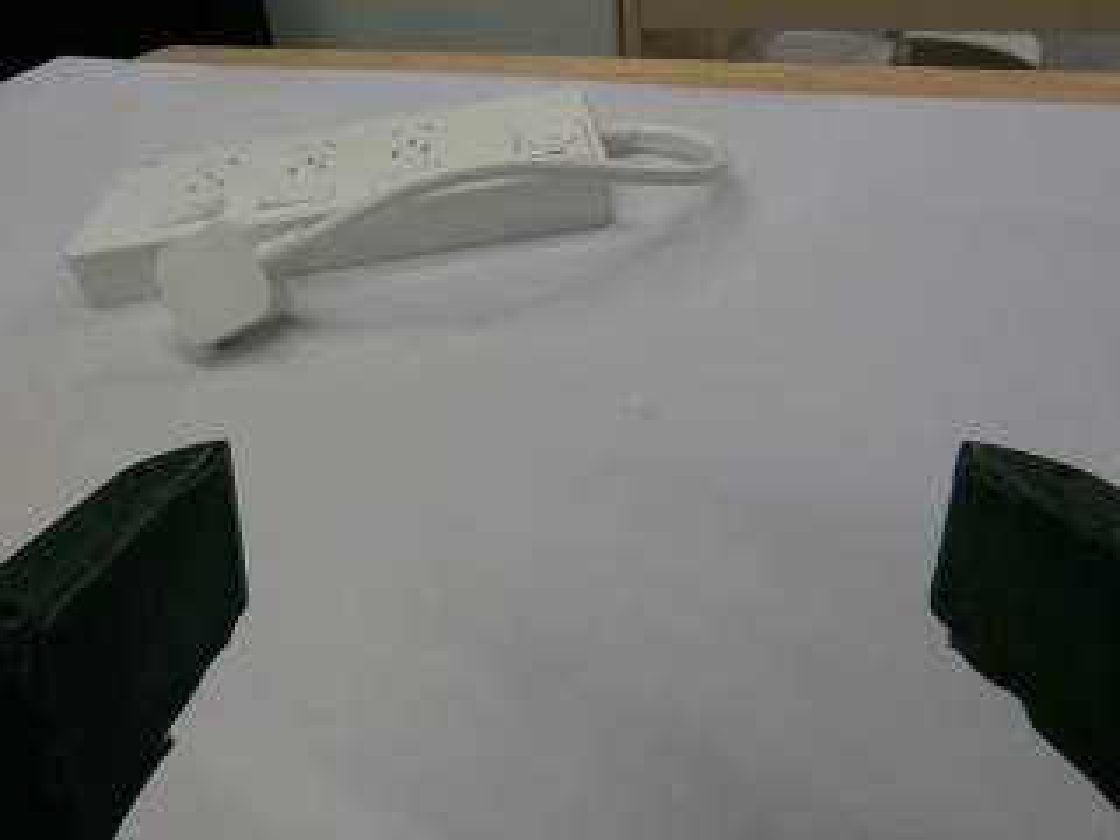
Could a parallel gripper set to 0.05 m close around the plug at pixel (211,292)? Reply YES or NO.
YES.
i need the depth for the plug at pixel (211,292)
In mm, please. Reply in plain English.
The plug at pixel (211,292) lies at roughly 254 mm from the camera.
